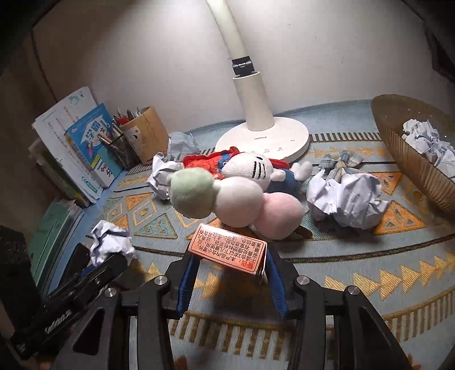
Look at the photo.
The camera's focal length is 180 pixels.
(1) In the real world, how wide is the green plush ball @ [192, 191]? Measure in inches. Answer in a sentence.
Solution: To grasp the green plush ball @ [192, 191], the gripper must open about 1.4 inches.
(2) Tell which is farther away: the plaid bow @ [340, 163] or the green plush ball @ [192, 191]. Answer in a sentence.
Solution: Of the two, the plaid bow @ [340, 163] and the green plush ball @ [192, 191], the farther is the plaid bow.
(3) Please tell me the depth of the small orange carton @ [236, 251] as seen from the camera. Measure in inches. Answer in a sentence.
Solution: Along the camera's viewing axis, the small orange carton @ [236, 251] is 3.5 inches out.
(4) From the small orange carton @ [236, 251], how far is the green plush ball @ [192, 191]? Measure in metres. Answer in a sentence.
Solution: From the small orange carton @ [236, 251] to the green plush ball @ [192, 191] it is 0.056 metres.
